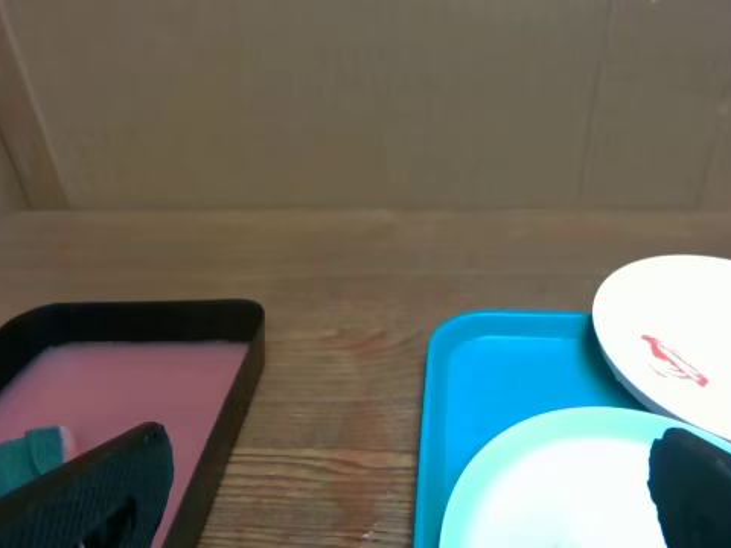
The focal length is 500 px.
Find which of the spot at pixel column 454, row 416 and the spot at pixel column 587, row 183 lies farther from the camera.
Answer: The spot at pixel column 587, row 183
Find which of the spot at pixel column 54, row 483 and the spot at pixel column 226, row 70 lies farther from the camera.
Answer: The spot at pixel column 226, row 70
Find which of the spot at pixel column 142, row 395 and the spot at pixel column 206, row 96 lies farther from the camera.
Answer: The spot at pixel column 206, row 96
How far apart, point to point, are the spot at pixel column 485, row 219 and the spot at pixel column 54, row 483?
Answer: 535 mm
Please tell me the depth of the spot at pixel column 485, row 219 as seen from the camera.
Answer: 567 mm
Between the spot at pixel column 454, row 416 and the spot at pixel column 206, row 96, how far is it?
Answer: 474 mm
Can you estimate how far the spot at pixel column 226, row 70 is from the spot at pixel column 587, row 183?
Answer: 439 mm
